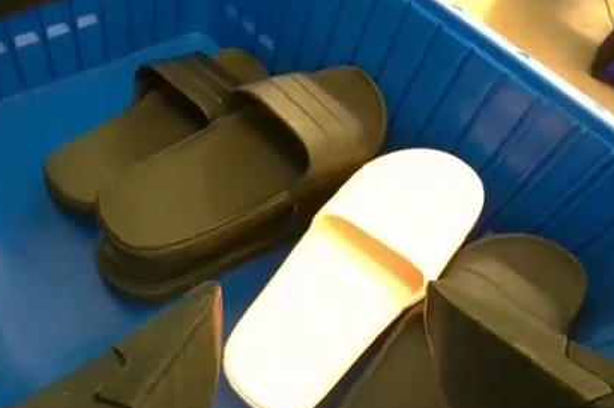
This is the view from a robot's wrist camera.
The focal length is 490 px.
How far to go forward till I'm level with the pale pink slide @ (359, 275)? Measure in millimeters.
222 millimeters.
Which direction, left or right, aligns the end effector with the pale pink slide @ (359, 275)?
Right.
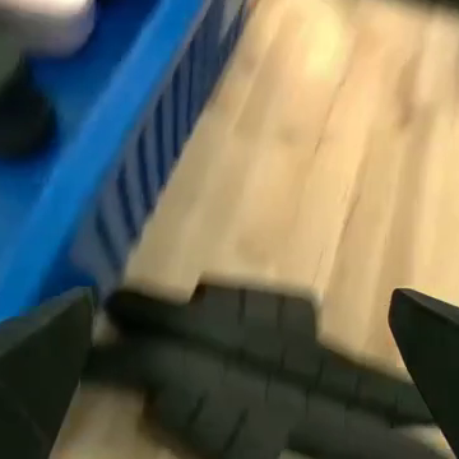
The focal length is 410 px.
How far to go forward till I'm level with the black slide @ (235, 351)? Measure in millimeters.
134 millimeters.
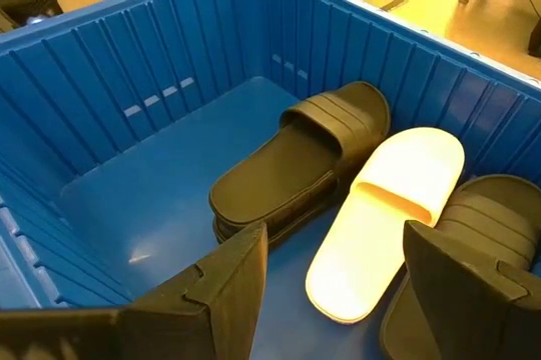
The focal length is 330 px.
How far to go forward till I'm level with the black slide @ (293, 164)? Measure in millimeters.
269 millimeters.
